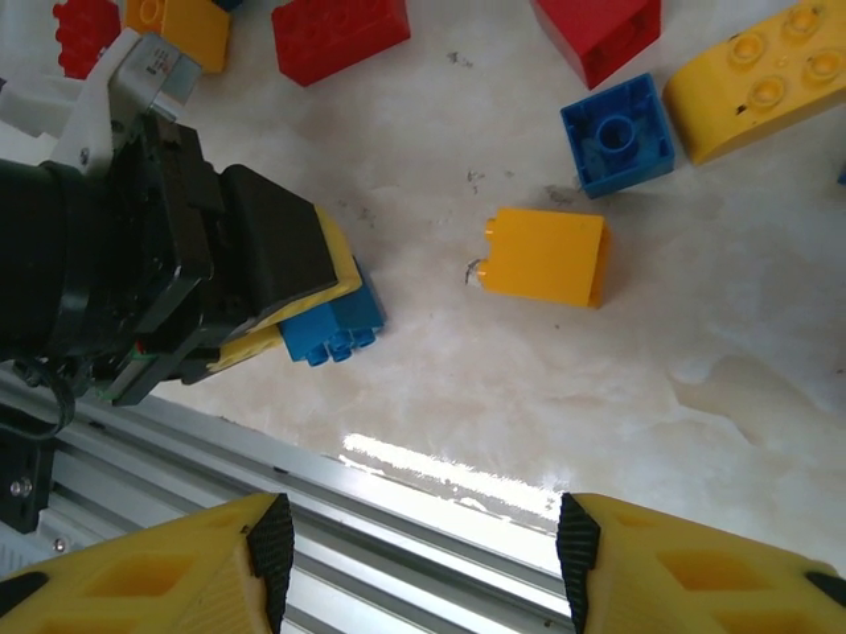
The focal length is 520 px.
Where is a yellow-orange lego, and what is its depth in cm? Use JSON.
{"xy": [776, 73], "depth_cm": 16.5}
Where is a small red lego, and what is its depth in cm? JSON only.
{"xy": [324, 36], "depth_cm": 23.8}
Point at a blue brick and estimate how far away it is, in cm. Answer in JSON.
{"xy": [617, 132], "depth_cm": 18.6}
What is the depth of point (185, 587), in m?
0.060
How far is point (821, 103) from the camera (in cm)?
16.6
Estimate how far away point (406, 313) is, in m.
0.242
